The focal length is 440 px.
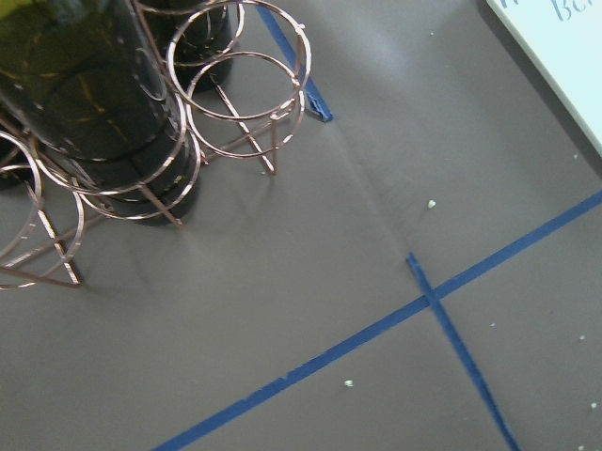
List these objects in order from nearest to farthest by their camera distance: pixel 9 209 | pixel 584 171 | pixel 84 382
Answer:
1. pixel 84 382
2. pixel 9 209
3. pixel 584 171

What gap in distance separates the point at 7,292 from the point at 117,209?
117 millimetres

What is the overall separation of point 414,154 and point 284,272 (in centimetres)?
15.5

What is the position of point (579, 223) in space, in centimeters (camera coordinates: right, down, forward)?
(24.4, -0.4, 38.3)

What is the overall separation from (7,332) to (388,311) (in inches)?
11.49

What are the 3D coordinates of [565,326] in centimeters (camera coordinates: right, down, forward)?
(21.8, 8.1, 36.1)

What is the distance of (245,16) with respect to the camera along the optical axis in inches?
16.06

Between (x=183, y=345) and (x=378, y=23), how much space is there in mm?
339

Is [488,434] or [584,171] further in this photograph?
[584,171]

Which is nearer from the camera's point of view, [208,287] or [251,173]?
[208,287]

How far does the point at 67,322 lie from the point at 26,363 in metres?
0.039

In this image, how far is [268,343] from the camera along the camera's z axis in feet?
1.116

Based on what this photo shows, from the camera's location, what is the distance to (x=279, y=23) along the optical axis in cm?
40.9

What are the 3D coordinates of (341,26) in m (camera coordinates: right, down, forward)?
(0.038, -0.190, 0.413)

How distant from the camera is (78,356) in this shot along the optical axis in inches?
12.88

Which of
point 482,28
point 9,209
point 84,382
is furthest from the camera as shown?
point 482,28

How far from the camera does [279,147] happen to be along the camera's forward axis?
1.241 ft

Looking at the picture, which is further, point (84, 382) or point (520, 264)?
point (520, 264)

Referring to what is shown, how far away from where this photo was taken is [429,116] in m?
0.396

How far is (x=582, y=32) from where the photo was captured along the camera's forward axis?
0.429 metres

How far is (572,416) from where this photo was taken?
344 mm

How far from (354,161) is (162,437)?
0.265 meters

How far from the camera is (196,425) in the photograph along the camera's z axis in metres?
0.323
